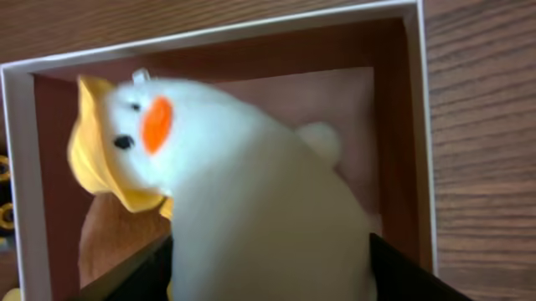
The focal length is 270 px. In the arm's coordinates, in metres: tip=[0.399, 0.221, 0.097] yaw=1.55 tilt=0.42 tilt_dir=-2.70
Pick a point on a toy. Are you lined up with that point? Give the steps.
Toy: pixel (173, 142)
Spot straight below the gripper: (265, 249)
Error right in the image: about -0.032 m
Error up in the image: about 0.037 m
Image right, in the arm's axes = (cos(yaw), sin(yaw)) = (cos(1.55), sin(1.55)) = (0.021, 1.000)
Image up, in the arm's axes = (-sin(yaw), cos(yaw)) = (-1.000, 0.021)
Move = error right * image right + error up * image up = -0.032 * (0.021, 1.000) + 0.037 * (-1.000, 0.021) = (-0.038, -0.031) m
Goal = tip + move = (0.399, 0.221) + (-0.038, -0.031) = (0.361, 0.190) m
Length of the move = sqrt((-0.038)^2 + (-0.031)^2) = 0.049 m
Lined up (within 0.02 m)? 0.049 >= 0.02, so no
